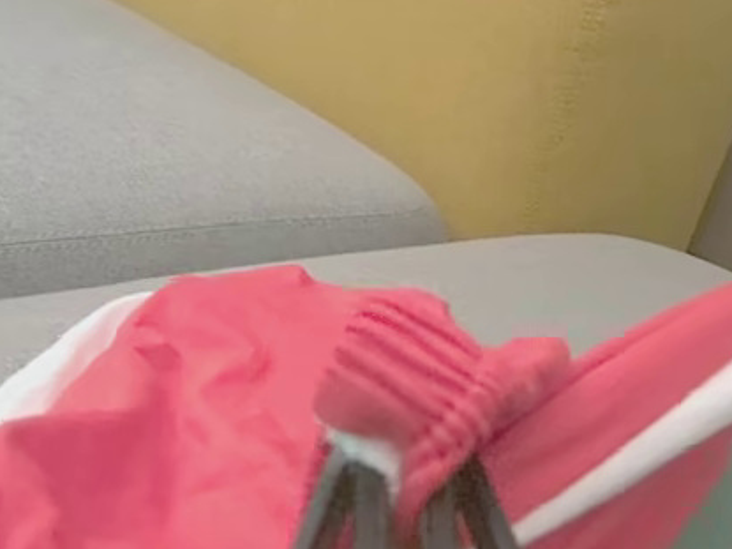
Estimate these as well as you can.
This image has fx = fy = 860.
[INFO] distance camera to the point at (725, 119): 871 millimeters
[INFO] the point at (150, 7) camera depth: 1291 millimeters
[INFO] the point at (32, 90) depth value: 704 millimeters
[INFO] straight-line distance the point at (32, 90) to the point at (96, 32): 275 millimeters
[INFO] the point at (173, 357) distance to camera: 315 millimeters
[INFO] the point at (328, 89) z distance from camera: 968 millimeters
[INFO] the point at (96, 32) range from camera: 955 millimeters
